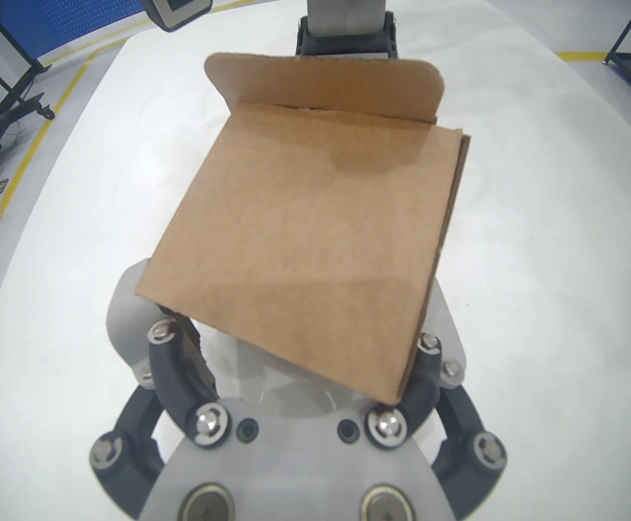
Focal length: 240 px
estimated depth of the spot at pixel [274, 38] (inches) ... 11.6
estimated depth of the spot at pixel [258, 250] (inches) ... 2.7
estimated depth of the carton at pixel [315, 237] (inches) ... 2.7
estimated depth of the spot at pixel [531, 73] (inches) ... 8.9
